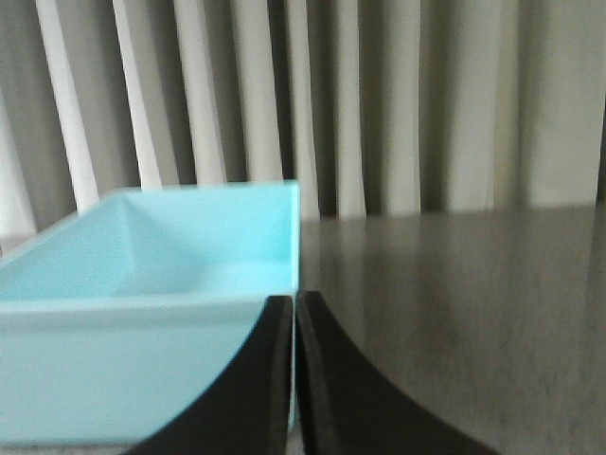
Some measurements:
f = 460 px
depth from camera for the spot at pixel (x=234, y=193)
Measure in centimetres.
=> ~58.4 centimetres
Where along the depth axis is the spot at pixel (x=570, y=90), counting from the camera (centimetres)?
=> ~74.7 centimetres
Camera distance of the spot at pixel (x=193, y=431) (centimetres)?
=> ~6.3 centimetres
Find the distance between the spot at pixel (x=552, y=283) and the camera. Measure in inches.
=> ~20.0 inches
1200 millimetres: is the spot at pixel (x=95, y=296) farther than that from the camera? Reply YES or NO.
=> NO
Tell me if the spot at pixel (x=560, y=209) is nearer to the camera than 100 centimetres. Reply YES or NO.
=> YES
